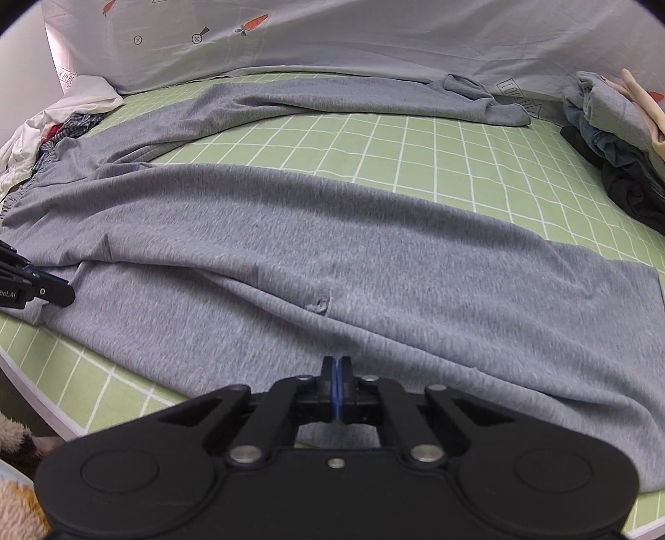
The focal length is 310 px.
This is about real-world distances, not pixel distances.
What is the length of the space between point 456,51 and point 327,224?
1.687 feet

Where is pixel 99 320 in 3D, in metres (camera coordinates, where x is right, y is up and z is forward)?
(-0.179, -0.024, 0.181)

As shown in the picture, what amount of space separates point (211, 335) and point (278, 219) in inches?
4.25

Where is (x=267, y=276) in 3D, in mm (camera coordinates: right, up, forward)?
(-44, 8, 186)

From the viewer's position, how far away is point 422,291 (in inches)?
7.91

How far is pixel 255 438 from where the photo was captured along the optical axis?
6.0 centimetres

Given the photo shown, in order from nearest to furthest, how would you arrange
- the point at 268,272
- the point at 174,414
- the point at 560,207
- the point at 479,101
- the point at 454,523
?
the point at 454,523, the point at 174,414, the point at 268,272, the point at 560,207, the point at 479,101

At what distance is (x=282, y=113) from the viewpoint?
373mm

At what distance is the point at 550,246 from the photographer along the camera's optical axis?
0.734ft

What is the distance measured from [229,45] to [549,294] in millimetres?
729

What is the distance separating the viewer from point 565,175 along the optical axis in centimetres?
32.6

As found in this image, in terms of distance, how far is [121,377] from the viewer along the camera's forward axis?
162 mm

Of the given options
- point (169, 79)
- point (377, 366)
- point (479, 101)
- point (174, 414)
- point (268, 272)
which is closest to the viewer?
point (174, 414)

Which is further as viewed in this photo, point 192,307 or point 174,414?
point 192,307

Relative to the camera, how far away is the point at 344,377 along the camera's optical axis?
10.9 cm

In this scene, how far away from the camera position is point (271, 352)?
6.81 inches

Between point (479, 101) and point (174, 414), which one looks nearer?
point (174, 414)

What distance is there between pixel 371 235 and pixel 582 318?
0.18 meters

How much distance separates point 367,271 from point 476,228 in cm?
9.8

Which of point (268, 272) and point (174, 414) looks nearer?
point (174, 414)

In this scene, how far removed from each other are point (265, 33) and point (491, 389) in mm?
708

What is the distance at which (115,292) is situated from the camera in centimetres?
19.6

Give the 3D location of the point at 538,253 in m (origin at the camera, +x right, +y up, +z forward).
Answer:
(0.168, 0.030, 0.223)
